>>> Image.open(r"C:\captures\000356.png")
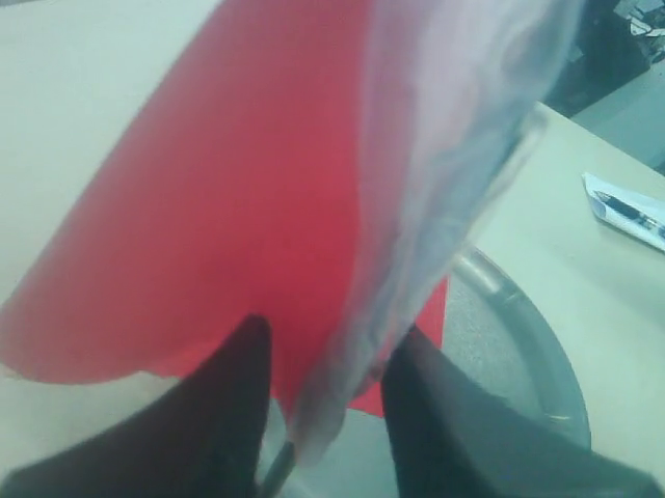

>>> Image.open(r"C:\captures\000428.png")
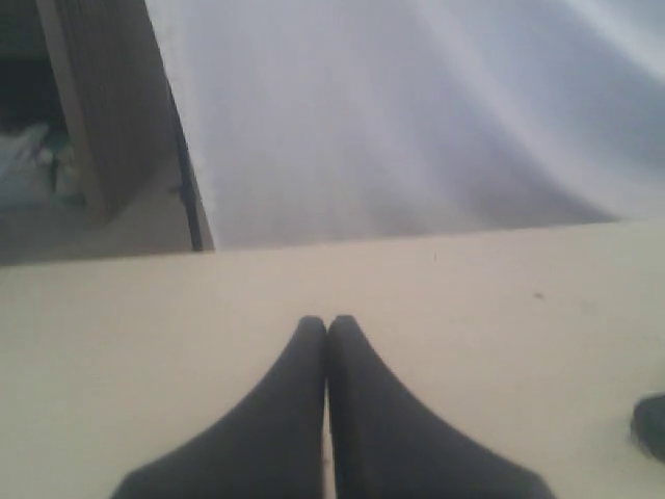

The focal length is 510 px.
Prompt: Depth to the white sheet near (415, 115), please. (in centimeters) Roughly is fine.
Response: The white sheet near (415, 115) is at a depth of 104 cm.

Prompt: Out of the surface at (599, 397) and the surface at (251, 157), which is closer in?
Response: Of the two, the surface at (599, 397) and the surface at (251, 157), the one nearest the camera is the surface at (599, 397).

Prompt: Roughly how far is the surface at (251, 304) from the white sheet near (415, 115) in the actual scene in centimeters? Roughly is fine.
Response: The Euclidean distance from the surface at (251, 304) to the white sheet near (415, 115) measures 63 cm.

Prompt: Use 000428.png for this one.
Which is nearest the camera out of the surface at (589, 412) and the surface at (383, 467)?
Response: Of the surface at (589, 412) and the surface at (383, 467), the camera is closer to the surface at (383, 467).

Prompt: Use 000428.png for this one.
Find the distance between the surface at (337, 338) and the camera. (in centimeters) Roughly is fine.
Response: Seen from the camera, the surface at (337, 338) lies at a depth of 10 cm.

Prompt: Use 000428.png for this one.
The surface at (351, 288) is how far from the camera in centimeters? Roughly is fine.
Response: The distance from the camera to the surface at (351, 288) is 59 cm.

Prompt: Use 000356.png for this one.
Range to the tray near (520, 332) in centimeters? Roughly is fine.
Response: The tray near (520, 332) sits 37 cm from the camera.

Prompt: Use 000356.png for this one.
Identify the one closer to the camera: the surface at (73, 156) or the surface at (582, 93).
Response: Between the surface at (73, 156) and the surface at (582, 93), the lens is nearest to the surface at (73, 156).

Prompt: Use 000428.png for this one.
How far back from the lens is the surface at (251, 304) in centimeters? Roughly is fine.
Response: The surface at (251, 304) appears at a camera distance of 56 cm.

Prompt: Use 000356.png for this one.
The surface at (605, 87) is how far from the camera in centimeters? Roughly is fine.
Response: The camera is separated from the surface at (605, 87) by 156 cm.

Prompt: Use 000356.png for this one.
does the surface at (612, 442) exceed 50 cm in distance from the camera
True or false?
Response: false

